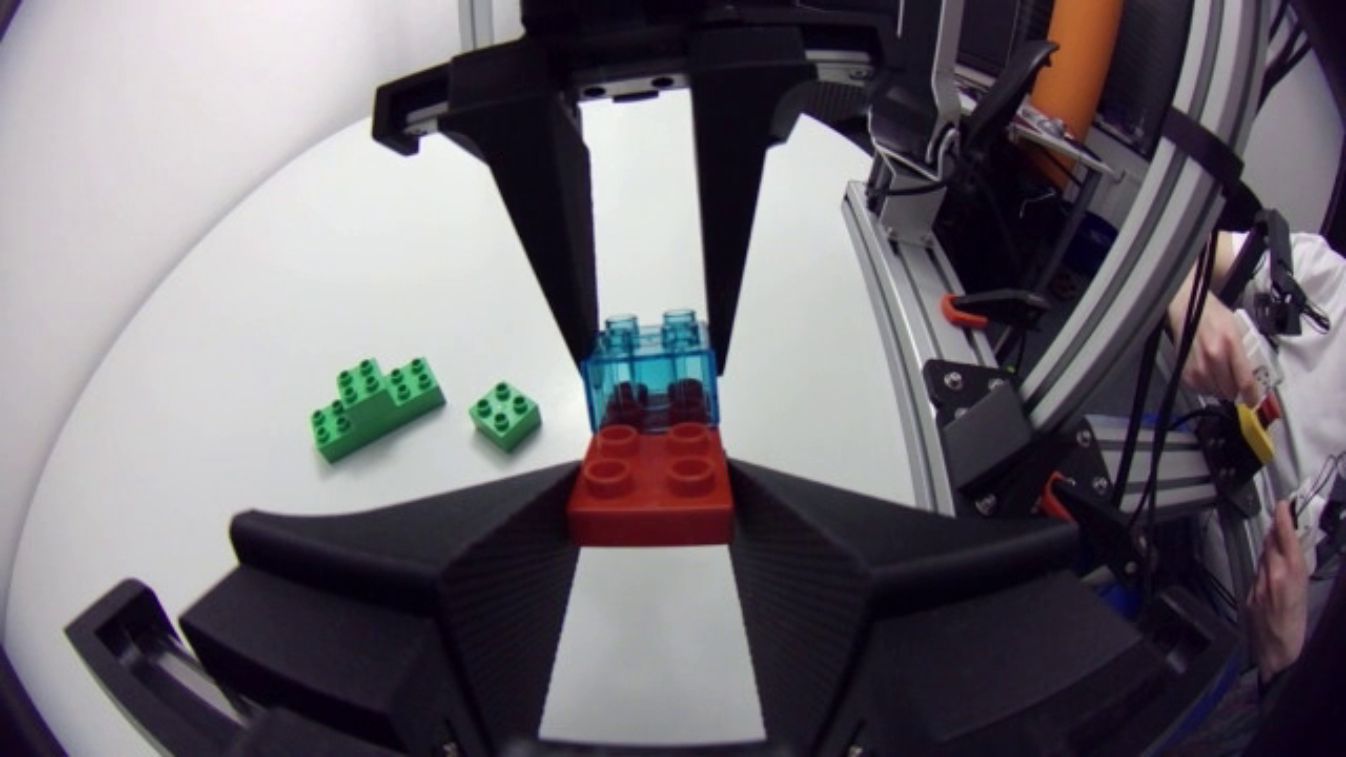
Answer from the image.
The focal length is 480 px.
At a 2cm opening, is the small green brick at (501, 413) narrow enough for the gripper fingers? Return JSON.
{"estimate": false}
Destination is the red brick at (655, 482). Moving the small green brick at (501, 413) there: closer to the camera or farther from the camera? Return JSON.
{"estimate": "closer"}
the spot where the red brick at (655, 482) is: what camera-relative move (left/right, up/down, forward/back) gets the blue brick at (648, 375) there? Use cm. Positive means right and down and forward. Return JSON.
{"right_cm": 0.1, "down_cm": 2.0, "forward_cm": -2.5}
